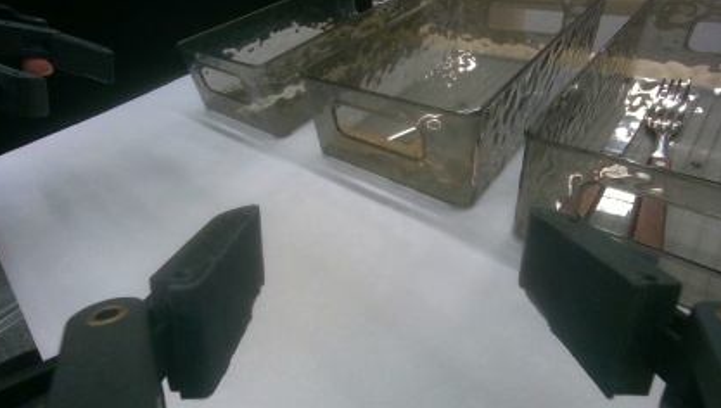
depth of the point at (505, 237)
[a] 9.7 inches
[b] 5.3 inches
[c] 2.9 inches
a

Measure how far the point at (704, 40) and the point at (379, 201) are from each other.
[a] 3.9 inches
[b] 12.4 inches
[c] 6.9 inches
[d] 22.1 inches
b

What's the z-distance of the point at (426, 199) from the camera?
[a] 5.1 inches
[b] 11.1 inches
b

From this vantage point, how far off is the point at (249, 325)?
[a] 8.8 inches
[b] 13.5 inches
a

